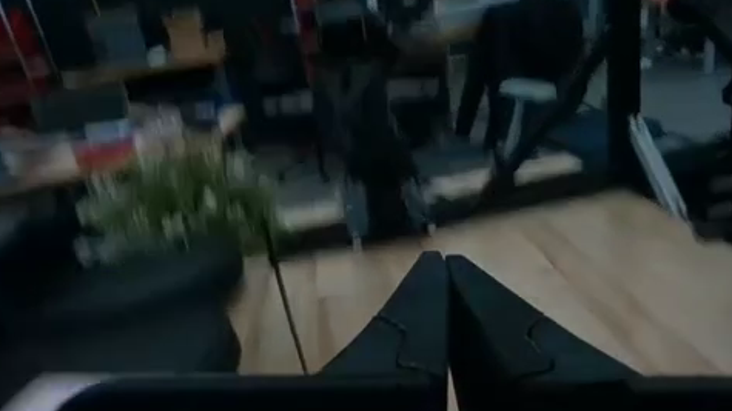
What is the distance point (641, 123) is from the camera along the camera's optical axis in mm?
720

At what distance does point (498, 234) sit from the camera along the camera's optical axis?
0.692 metres

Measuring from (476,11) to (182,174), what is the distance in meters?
2.399

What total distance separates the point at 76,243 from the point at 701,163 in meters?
0.851

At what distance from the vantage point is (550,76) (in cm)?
232.3

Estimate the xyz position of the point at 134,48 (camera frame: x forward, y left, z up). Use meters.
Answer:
(4.599, 2.080, 1.421)

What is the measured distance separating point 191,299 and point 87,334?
0.058 meters

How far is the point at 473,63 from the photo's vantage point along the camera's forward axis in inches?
98.90

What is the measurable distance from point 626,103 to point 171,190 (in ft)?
2.090

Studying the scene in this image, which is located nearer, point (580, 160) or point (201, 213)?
point (201, 213)

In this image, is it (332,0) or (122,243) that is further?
(332,0)

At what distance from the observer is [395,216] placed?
73.1cm

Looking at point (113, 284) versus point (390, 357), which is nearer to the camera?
point (390, 357)

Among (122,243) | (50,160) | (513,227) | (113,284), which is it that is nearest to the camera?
(113,284)

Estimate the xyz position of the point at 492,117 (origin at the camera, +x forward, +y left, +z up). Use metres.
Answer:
(2.477, -0.640, 0.444)

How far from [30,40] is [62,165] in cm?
324.1

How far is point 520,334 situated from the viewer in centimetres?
6.9

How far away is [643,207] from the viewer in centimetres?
69.0

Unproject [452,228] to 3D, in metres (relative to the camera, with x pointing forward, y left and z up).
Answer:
(0.734, -0.129, -0.034)

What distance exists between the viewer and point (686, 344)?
1.411 feet

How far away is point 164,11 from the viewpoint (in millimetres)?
4544

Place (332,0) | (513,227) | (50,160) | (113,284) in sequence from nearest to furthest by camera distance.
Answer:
(113,284) < (332,0) < (513,227) < (50,160)

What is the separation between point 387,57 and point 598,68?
0.388 meters
